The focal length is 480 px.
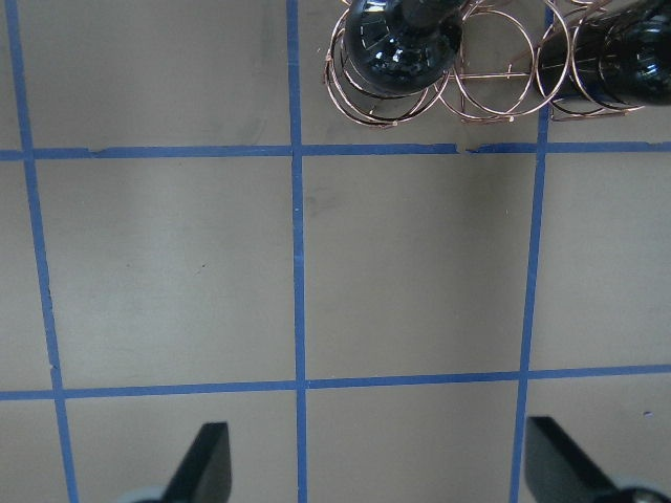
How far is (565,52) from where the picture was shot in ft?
1.225

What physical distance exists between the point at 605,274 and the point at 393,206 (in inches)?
9.16

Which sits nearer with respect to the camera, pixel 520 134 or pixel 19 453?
pixel 520 134

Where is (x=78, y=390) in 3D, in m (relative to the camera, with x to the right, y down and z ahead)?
(-0.267, 0.144, 0.489)

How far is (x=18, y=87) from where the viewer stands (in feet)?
1.401

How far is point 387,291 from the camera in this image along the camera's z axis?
0.487 meters

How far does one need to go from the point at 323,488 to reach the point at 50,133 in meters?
0.450

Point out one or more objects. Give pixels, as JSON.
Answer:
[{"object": "basket rings", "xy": [494, 80]}]

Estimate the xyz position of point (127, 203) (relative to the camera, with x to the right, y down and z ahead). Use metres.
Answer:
(-0.201, -0.042, 0.454)

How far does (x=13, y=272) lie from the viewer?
1.511ft

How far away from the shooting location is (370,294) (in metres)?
0.487

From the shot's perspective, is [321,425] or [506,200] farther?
[321,425]

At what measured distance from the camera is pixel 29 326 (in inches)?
18.58

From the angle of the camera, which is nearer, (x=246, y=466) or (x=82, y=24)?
(x=82, y=24)

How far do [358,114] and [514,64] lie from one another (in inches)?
5.98

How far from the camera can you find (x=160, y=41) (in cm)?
42.7

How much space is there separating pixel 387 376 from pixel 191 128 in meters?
0.313

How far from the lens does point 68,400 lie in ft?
1.609
